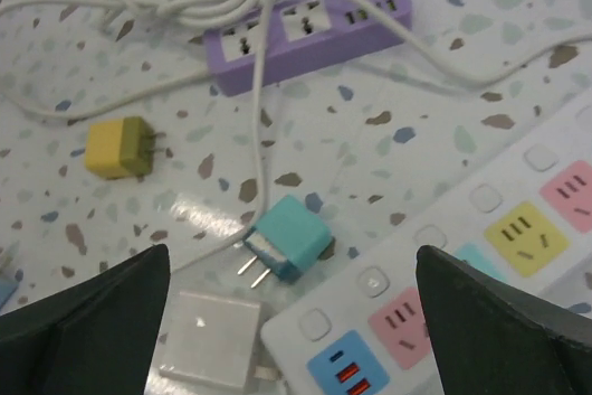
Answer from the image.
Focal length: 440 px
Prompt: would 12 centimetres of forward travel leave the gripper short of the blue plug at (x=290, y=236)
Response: Nope

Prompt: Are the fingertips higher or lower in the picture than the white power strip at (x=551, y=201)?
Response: Lower

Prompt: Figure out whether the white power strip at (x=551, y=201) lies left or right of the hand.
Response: Right

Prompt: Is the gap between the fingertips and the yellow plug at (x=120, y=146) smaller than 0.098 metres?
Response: Nope

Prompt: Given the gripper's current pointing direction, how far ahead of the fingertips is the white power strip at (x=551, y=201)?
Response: Roughly 8.0 centimetres

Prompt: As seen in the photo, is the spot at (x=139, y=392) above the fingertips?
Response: Nope

